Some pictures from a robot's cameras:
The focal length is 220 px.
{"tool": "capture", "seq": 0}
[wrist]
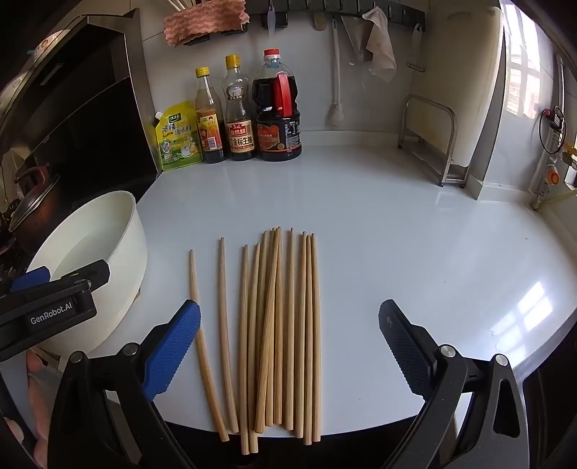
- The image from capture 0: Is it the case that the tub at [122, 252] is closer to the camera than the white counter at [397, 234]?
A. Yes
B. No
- A
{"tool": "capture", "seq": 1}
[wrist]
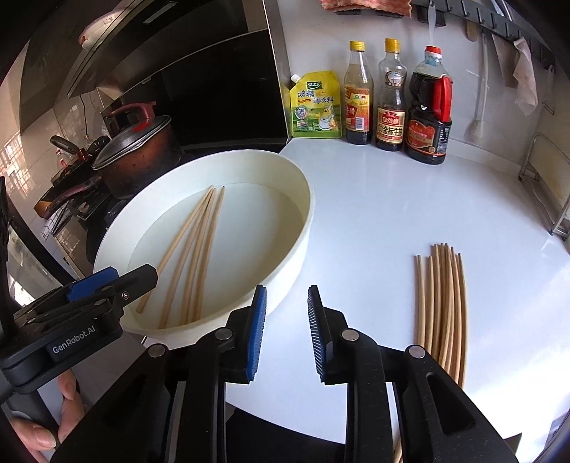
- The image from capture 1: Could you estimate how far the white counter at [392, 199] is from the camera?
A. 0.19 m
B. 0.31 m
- B
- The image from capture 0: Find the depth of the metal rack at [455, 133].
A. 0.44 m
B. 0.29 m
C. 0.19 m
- B
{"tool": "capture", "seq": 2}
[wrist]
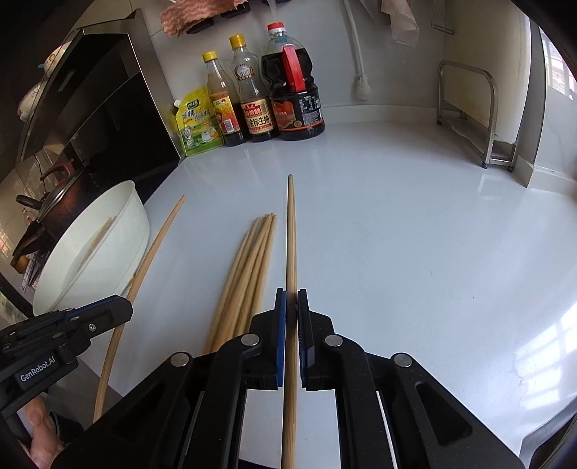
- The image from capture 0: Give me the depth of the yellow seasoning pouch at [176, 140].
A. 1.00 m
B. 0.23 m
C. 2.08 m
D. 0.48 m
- D
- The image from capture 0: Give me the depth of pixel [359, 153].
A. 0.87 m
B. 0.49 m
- B
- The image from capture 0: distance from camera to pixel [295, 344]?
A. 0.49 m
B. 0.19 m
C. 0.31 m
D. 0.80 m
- B
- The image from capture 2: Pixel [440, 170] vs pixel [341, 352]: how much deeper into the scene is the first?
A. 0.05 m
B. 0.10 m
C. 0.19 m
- C
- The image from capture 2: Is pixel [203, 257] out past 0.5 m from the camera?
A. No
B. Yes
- A
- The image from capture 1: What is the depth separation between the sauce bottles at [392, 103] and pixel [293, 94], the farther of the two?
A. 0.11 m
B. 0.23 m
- A
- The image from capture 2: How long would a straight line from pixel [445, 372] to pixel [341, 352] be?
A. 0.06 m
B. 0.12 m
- B
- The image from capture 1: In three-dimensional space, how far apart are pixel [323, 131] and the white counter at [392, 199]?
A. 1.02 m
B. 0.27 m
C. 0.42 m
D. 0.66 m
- B
